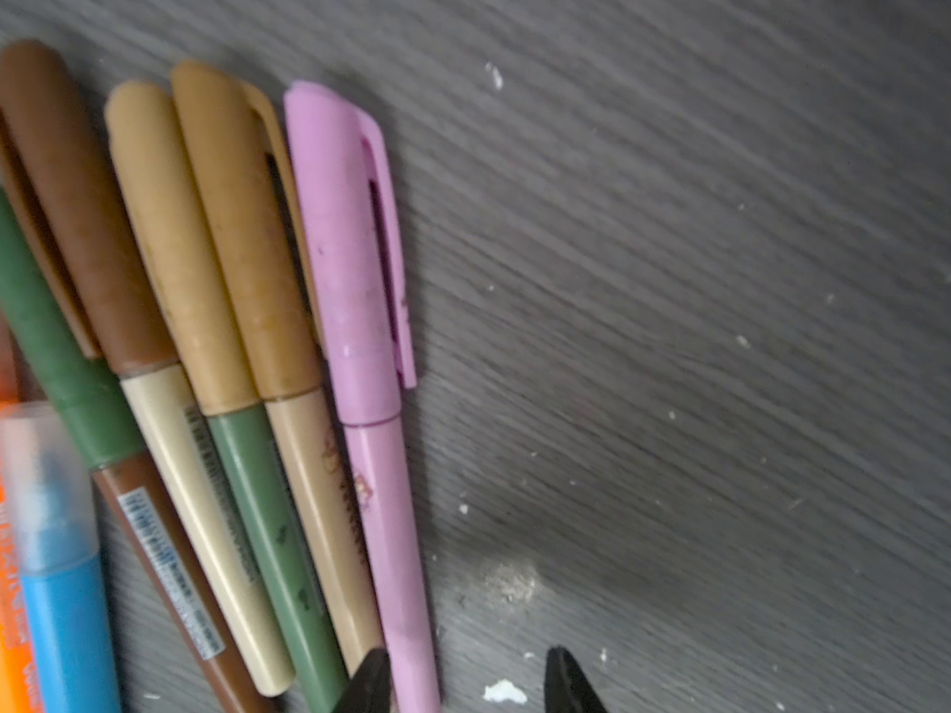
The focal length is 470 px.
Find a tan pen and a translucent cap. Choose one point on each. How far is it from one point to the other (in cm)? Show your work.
Tan pen: at (230, 121), depth ≈ 8.4 cm
Translucent cap: at (44, 477), depth ≈ 10.6 cm
Difference in the image plane ≈ 8.3 cm
Depth difference = 10.6 - 8.4 = 2.2 cm
Distance = √(difference in the image plane² + depth difference²) = √(8.3² + 2.2²) = 8.6 cm
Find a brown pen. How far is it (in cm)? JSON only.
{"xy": [63, 196], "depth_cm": 8.9}
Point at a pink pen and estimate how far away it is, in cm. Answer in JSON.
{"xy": [341, 162], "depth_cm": 8.4}
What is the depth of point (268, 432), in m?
0.10
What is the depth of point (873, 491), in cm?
10.0
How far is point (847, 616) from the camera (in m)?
0.11
